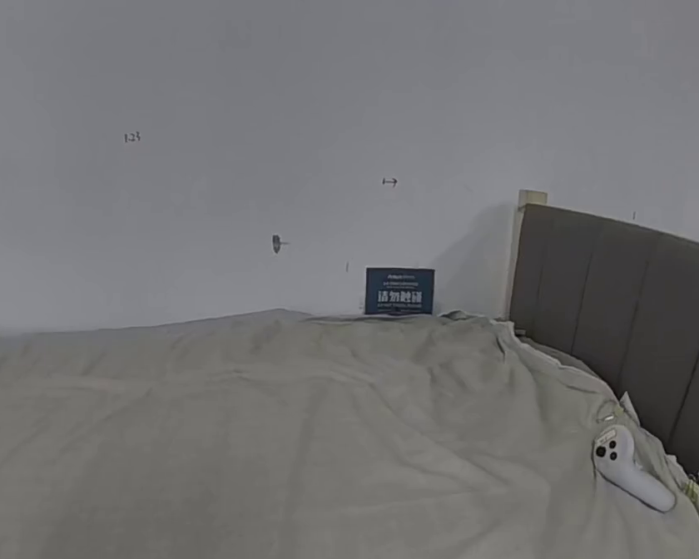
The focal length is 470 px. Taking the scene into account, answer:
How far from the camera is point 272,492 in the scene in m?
0.464

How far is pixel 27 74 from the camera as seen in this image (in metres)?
0.964

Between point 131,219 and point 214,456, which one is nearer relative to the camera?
point 214,456

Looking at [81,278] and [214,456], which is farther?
[81,278]

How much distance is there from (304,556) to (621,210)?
1.300m

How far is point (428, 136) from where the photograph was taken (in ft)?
3.788

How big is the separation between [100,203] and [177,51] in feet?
1.359

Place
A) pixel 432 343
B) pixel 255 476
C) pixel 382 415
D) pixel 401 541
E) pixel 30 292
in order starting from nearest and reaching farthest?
1. pixel 401 541
2. pixel 255 476
3. pixel 382 415
4. pixel 432 343
5. pixel 30 292

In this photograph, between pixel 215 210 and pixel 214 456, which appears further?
pixel 215 210

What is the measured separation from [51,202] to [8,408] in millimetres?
624

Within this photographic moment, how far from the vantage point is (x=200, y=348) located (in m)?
0.892

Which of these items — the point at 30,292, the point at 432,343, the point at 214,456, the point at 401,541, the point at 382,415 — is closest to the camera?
the point at 401,541

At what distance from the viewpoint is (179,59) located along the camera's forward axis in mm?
1030

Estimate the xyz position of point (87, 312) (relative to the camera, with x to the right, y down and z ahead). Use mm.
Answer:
(-671, 54, 1103)

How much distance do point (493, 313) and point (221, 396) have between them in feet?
2.741

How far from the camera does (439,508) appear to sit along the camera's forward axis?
1.464 ft

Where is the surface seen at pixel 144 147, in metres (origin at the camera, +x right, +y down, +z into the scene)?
(-0.470, -0.340, 1.058)

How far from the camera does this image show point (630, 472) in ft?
1.575

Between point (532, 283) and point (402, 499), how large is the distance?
707 mm

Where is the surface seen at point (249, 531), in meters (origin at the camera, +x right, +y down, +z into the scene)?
(-0.095, 0.240, 0.402)

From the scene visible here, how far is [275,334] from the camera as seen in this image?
981 mm

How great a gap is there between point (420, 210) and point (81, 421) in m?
0.903

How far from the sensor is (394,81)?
111.7cm
